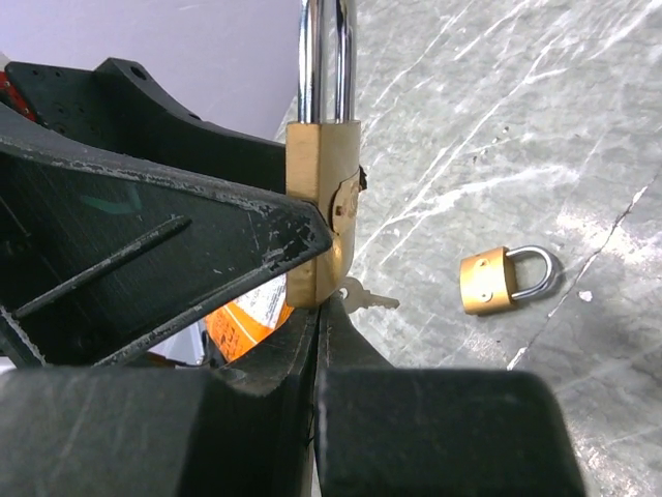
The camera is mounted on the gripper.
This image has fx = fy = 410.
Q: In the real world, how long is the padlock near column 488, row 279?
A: 5.7 cm
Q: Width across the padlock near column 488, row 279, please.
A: 3.6 cm
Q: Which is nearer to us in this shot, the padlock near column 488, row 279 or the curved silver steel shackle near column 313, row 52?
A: The curved silver steel shackle
